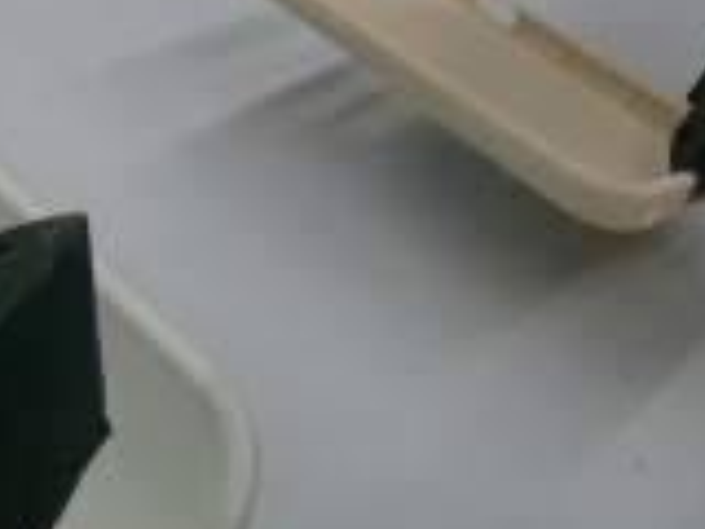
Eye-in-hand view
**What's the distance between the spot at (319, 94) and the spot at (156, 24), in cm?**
8 centimeters

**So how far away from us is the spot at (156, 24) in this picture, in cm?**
37 centimeters

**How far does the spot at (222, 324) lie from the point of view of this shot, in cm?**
24 centimeters

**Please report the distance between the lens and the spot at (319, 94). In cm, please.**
33 centimeters

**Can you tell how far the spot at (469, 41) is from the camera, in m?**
0.30 meters

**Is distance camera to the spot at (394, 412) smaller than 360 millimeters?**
Yes

